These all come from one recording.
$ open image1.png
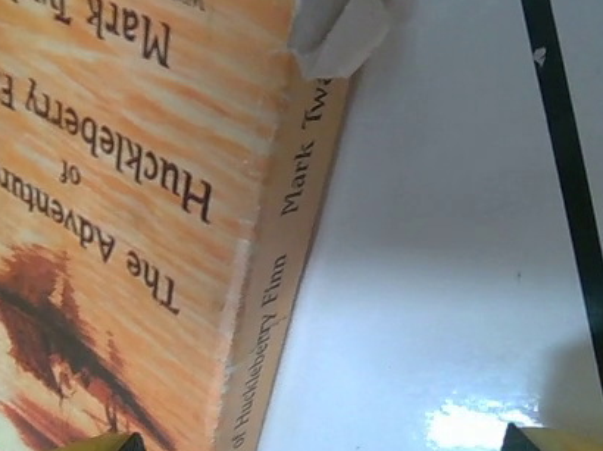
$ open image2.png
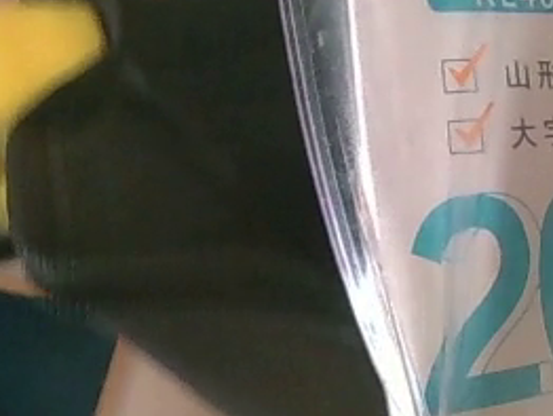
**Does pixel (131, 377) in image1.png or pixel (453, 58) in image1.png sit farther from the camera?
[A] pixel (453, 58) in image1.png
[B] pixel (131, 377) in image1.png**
B

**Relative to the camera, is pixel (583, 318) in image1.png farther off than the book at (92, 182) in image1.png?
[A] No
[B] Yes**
A

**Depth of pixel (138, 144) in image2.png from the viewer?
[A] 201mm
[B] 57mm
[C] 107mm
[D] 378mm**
A

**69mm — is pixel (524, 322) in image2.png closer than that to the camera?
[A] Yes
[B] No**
B

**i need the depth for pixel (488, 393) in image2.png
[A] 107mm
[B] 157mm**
A

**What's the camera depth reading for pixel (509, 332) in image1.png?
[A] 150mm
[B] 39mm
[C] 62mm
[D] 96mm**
D

